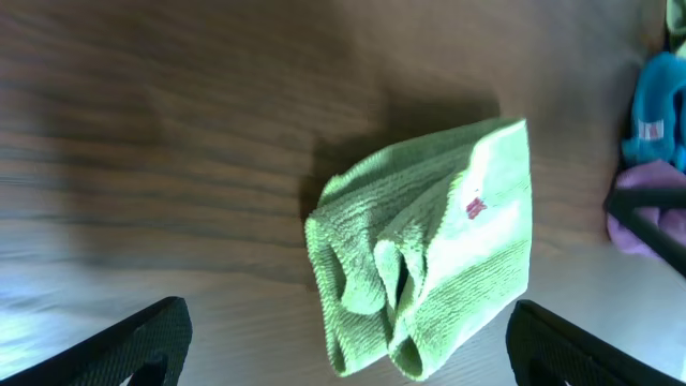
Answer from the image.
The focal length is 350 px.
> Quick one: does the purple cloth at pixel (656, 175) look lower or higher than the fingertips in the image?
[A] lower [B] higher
[B]
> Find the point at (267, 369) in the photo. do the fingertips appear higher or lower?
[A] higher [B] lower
[A]
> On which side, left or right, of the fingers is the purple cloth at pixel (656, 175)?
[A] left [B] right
[B]
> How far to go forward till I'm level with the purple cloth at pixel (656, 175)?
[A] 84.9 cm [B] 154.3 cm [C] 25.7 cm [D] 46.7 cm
[C]
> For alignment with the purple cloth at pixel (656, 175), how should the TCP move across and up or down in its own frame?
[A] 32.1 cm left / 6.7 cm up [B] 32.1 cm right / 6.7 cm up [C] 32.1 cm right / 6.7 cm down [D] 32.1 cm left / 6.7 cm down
[C]
